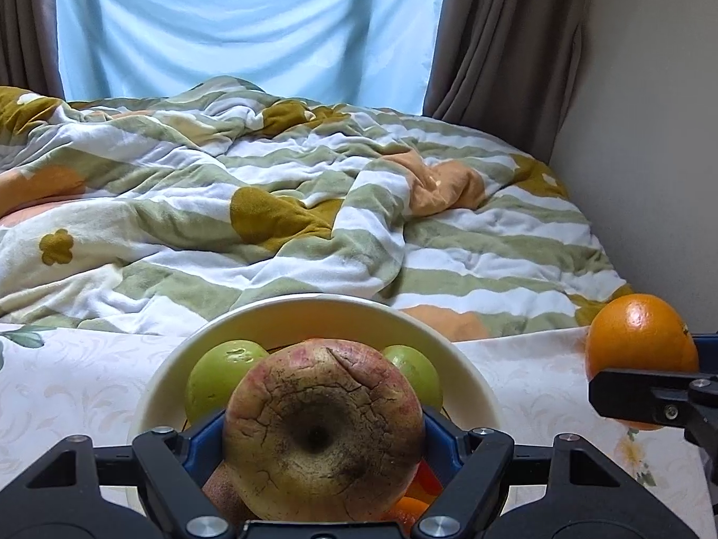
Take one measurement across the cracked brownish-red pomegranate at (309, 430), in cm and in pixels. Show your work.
True size ≈ 6.1 cm
Opposite edges: (224, 430), (423, 430)
Size in the image = 423 - 224 = 199 px
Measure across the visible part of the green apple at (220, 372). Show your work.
True size ≈ 4.7 cm
Opposite edges: (186, 414), (247, 340)
Size in the image = √((247 - 186)² + (414 - 340)²) = 96 px
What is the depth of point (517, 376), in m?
0.257
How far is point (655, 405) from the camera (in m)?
0.085
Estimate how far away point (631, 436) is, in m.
0.224
